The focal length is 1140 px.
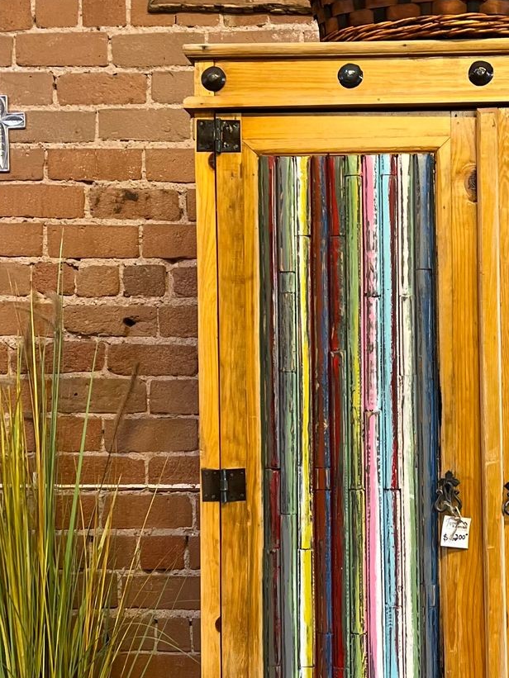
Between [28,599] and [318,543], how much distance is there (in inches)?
31.9

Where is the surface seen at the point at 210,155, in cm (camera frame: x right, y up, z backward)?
(-7, 30, -192)

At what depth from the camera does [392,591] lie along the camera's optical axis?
6.09 ft

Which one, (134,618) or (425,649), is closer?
(425,649)

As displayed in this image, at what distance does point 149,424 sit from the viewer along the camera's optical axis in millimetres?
2709

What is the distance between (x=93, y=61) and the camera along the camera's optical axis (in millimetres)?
2752

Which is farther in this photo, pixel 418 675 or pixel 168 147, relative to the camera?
pixel 168 147

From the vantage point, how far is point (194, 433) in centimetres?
269

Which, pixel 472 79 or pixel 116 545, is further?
pixel 116 545

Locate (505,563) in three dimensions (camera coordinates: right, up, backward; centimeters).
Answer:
(40, -36, -181)

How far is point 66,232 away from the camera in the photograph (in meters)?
2.76

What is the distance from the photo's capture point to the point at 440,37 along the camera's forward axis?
192 cm

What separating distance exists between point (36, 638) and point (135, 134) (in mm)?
1159

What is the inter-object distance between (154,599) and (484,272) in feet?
4.18

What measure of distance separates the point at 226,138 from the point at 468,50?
1.38ft

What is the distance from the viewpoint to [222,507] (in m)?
1.89

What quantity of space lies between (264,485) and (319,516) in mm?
105

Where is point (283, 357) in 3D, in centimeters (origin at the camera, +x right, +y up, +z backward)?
(5, -3, -191)

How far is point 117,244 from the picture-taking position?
274cm

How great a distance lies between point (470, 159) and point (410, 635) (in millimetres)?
786

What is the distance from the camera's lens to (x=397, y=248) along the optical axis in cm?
188
